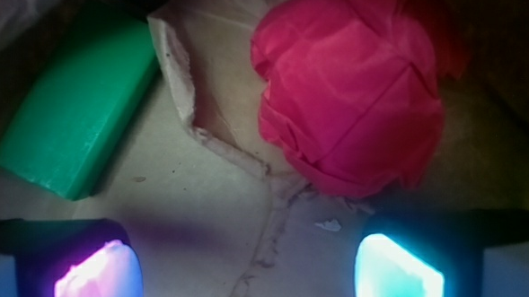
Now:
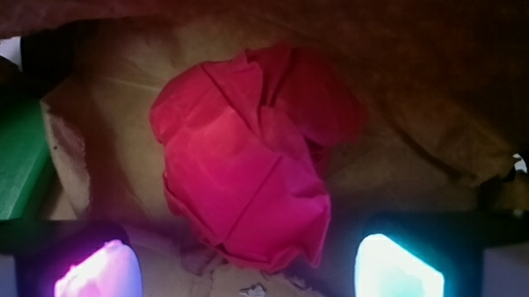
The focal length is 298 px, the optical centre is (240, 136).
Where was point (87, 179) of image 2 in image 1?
[192, 90]
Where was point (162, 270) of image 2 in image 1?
[241, 194]
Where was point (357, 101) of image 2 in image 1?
[464, 40]
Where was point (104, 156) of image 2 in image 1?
[196, 80]
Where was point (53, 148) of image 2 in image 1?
[165, 55]
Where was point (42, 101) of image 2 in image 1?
[150, 17]
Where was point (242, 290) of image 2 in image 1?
[319, 221]
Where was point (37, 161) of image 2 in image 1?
[135, 74]
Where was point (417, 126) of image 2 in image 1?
[505, 85]
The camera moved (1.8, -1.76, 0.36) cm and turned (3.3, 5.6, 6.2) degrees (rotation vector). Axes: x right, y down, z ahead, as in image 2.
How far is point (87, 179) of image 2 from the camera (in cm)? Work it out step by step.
Same point in image 1: (192, 90)
Lens distortion: small
With the camera's turn undone = (192, 90) rotated by (-3.3, -5.6, -6.2) degrees = (158, 114)
Disparity in x = 158 − 87 = 71 px
Pixels from centre = 158 − 240 = -82 px
Depth = (focal length × move right − pixels from centre × move ahead) / disparity = (298 × 1.8 − (-82) × 0.36) / 71 = (536.4 − (-29.52)) / 71 = 565.92 / 71 = 8.0 cm
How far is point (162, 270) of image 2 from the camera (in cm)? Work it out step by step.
Same point in image 1: (241, 194)
Lens distortion: small
With the camera's turn undone = (241, 194) rotated by (-3.3, -5.6, -6.2) degrees = (219, 213)
Disparity in x = 219 − 162 = 57 px
Pixels from centre = 219 − 240 = -21 px
Depth = (focal length × move right − pixels from centre × move ahead) / disparity = (298 × 1.8 − (-21) × 0.36) / 57 = (536.4 − (-7.56)) / 57 = 543.96 / 57 = 9.5 cm
